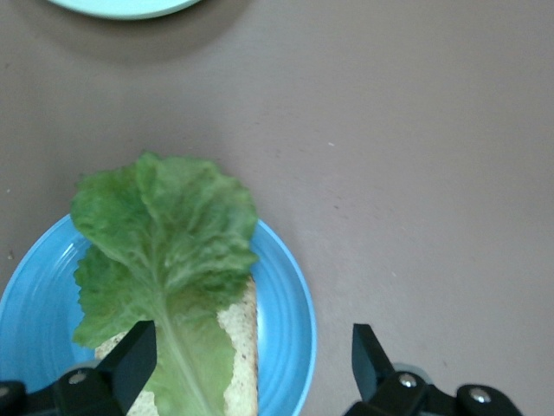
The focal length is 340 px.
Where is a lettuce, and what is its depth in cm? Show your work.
Position in the image: (168, 224)
Edge pixels: (78, 284), (245, 284)
Span in pixels = 245 - 78 = 167 px
True span ≈ 10.1 cm
Distance = focal length × true span / span in pixels = 340 × 10.1 / 167 = 20.6 cm
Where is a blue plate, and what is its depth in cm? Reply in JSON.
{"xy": [41, 314], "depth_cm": 20.8}
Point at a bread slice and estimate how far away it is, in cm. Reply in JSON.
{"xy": [239, 322], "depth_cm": 21.9}
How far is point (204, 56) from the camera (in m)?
0.249
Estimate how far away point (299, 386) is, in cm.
21.6
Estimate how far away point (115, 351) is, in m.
0.122
